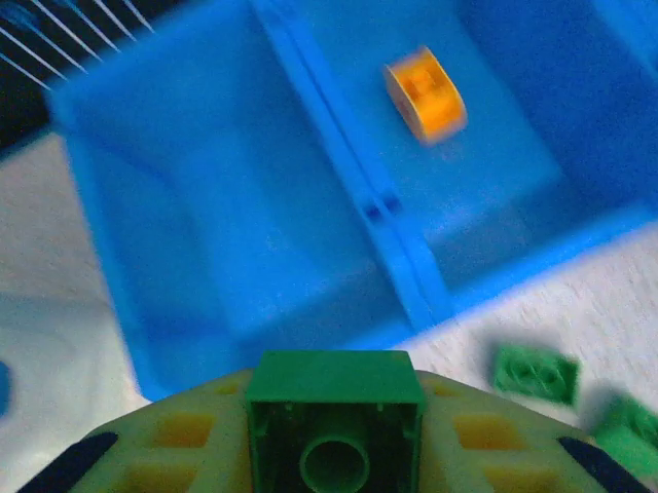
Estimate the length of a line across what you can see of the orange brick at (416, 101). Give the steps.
Physical span ≈ 4.5 cm
Opposite edges: (398, 112), (451, 82)
Span in pixels = √((451 − 398)² + (112 − 82)²) = 61 px
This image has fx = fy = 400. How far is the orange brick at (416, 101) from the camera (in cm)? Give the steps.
Depth = focal length × physical span / span in pixels = 400 × 4.5 / 61 = 29.5 cm
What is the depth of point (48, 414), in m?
0.248
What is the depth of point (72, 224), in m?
0.361
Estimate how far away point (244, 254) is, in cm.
32.3
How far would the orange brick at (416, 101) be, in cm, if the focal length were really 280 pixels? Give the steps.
Depth = focal length × physical span / span in pixels = 280 × 4.5 / 61 = 20.7 cm
